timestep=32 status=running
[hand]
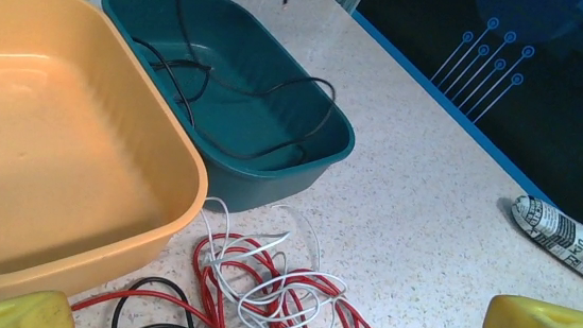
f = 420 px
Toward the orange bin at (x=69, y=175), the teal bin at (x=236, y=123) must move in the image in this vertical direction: down.
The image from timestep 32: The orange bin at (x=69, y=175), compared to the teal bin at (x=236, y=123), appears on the left side in the image.
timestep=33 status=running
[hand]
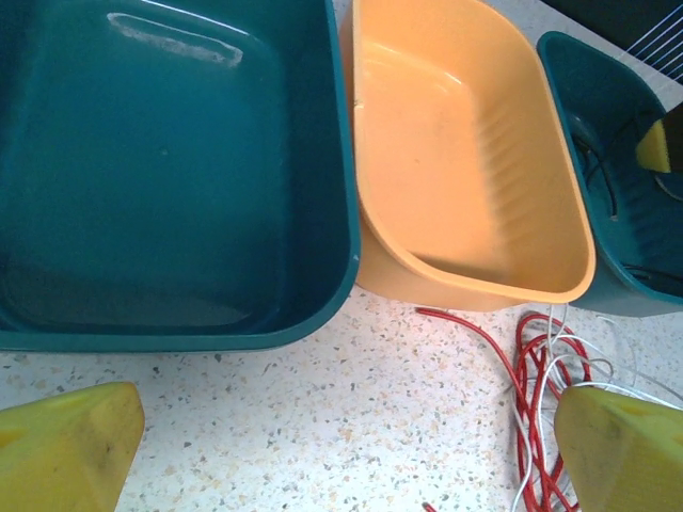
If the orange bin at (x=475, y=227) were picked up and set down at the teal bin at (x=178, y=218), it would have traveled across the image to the left.
